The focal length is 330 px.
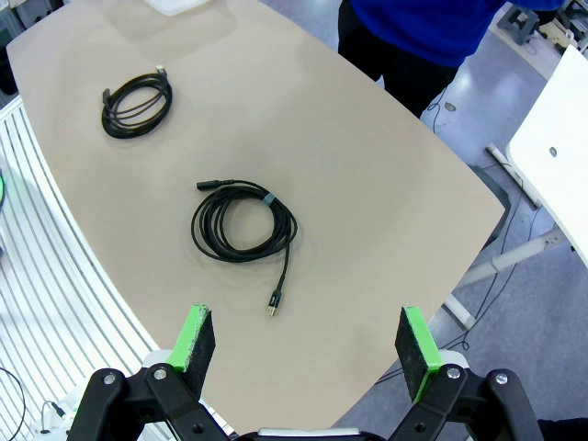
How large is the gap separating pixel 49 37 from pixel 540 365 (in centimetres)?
246.0

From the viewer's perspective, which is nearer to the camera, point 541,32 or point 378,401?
point 378,401

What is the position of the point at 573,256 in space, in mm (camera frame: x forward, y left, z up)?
(1597, -1805, -194)

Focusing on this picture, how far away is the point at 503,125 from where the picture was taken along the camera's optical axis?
1905mm

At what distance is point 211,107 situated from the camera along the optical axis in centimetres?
55.2

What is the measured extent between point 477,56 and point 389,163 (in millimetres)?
2442

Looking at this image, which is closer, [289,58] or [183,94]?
[183,94]

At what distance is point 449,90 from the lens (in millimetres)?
1927

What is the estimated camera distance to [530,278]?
59.02 inches

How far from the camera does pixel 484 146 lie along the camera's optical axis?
1794mm

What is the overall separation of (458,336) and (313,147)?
127.7cm

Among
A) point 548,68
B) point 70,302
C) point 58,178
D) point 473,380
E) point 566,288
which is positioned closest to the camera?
point 473,380

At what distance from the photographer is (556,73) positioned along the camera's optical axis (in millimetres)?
819

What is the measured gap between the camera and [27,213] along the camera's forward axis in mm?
583

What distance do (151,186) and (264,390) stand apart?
1.133ft

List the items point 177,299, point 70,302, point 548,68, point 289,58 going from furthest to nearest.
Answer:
1. point 548,68
2. point 289,58
3. point 70,302
4. point 177,299

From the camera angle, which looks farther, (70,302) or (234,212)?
(70,302)

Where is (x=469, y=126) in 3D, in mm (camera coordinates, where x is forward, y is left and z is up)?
(1833, -1100, 633)

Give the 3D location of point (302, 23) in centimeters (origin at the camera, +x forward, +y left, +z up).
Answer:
(198.1, -5.7, 138.9)

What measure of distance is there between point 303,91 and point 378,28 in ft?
0.89

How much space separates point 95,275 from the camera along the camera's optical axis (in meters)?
0.55

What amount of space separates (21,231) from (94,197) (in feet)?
1.02

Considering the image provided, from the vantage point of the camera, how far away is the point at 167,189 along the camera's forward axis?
0.49 meters
